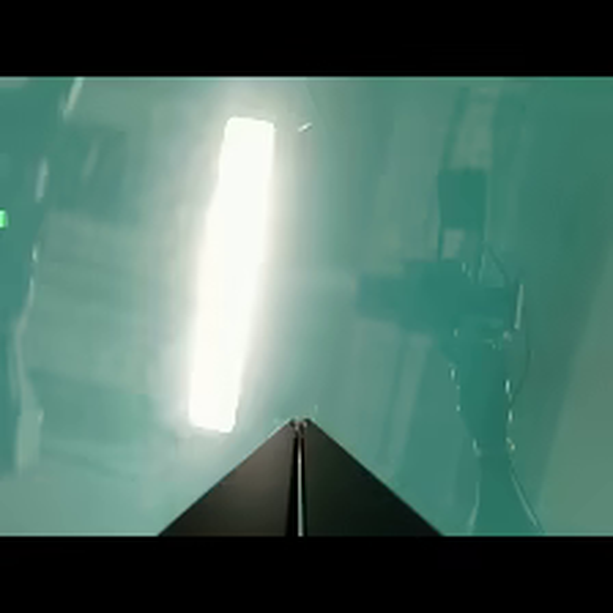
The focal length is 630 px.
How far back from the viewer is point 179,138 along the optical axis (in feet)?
1.06

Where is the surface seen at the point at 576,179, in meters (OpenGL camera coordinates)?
(0.141, 0.074, -0.287)

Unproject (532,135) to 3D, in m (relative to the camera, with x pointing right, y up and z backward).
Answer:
(0.121, 0.094, -0.287)

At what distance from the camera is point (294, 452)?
0.14 m

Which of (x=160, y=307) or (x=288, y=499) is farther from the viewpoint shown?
(x=160, y=307)

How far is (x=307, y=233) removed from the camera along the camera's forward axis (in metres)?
0.32

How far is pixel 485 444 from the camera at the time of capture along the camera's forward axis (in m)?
0.32

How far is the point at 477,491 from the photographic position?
1.075ft

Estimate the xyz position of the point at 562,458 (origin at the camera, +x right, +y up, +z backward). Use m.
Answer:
(0.148, -0.059, -0.315)

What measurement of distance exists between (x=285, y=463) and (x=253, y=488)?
1.5 cm

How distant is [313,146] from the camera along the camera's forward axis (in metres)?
0.31

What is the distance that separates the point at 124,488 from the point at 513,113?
0.954 ft

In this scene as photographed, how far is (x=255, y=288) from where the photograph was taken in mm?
333

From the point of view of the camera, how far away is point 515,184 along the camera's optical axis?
0.960 feet

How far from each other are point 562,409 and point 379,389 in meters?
0.09

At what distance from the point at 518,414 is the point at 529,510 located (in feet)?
0.17

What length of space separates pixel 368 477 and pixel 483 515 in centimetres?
23.2

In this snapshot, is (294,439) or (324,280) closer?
(294,439)

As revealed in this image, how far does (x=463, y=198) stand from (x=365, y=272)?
2.29 inches

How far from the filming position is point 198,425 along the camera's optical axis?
35.8 cm

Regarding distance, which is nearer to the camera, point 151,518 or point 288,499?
point 288,499
